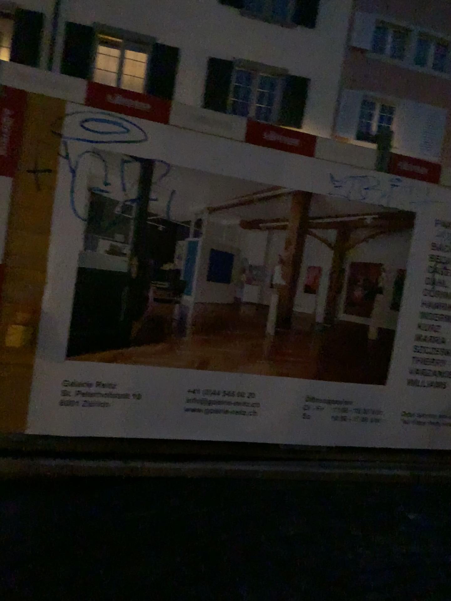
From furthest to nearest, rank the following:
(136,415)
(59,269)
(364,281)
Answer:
1. (364,281)
2. (136,415)
3. (59,269)

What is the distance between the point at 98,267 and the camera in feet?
10.0

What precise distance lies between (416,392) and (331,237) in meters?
1.40

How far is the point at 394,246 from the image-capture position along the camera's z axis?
3.63 metres

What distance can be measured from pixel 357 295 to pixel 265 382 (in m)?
0.91

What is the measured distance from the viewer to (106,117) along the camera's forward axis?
3068mm

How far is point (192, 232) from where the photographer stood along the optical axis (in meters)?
3.20

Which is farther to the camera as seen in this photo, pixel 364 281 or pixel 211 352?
pixel 364 281

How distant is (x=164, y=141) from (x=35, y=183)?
32.4 inches

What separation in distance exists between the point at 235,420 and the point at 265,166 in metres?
1.73

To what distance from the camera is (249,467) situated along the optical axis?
11.0 feet

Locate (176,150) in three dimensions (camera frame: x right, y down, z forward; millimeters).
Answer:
(-306, -906, 3137)

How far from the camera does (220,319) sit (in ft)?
10.9

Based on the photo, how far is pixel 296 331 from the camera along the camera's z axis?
11.4ft

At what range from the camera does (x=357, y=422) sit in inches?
146

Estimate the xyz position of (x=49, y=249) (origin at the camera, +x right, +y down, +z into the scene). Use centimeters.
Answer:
(-105, -27, 297)

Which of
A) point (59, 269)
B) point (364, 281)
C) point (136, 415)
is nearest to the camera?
point (59, 269)

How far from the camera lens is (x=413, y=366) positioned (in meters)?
3.80

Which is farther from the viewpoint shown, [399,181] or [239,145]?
[399,181]

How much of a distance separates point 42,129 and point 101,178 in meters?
0.43

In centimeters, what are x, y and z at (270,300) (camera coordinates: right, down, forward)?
(31, 4, 340)

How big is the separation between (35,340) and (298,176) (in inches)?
78.9
